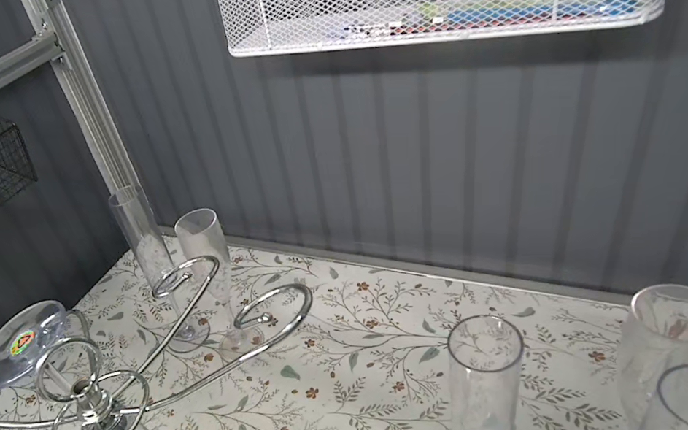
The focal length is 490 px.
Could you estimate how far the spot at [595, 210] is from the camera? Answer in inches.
26.3 inches
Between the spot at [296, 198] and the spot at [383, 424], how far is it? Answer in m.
0.391 metres
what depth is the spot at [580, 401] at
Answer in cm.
57.4 centimetres
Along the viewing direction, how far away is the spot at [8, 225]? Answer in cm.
74.8 centimetres
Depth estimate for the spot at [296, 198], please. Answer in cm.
83.9 centimetres
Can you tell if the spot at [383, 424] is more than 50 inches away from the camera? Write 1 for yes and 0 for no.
0
